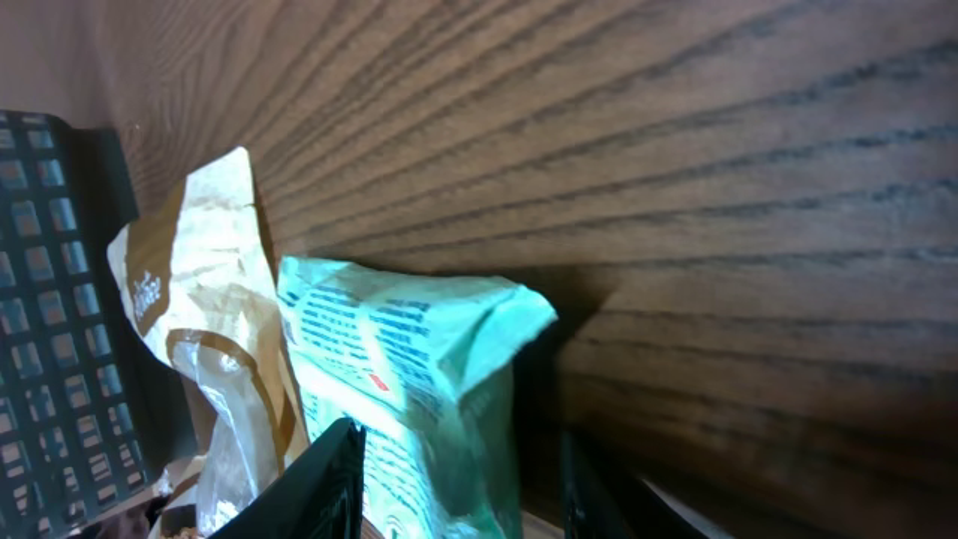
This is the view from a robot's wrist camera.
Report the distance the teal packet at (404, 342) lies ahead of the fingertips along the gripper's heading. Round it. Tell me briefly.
Approximately 1 cm.

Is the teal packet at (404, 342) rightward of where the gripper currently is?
no

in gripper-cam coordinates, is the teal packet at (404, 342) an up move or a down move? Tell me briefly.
Up in the wrist-cam view.

